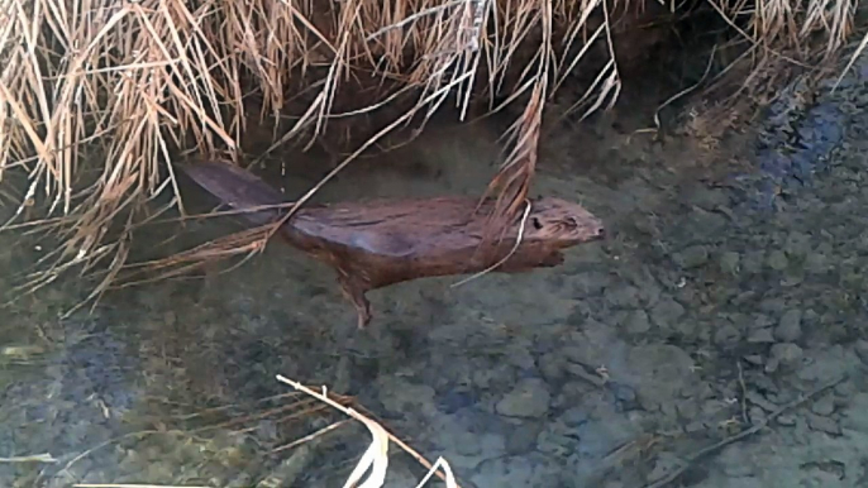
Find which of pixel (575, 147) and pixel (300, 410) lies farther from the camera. Pixel (575, 147)
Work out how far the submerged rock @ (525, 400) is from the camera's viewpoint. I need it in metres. 3.44 m
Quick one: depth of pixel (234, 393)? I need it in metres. 3.43 m
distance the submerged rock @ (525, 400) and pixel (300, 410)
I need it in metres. 0.53 m
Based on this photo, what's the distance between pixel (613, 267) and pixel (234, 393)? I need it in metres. 1.04 m
